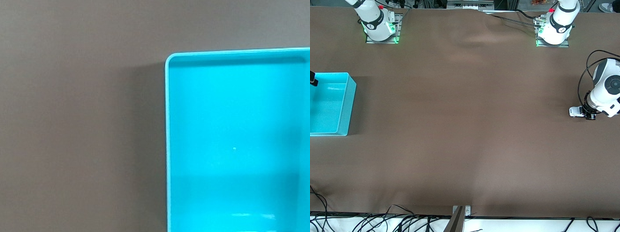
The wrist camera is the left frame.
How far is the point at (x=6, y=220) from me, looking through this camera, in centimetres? 56.6 cm.
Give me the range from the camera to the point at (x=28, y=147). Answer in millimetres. 550 mm.
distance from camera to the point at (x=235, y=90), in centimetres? 56.5 cm.
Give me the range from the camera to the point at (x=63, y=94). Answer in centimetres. 54.2 cm.
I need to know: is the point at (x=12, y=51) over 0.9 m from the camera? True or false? False.
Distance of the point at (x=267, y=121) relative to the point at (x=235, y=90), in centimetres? 7.5 cm.
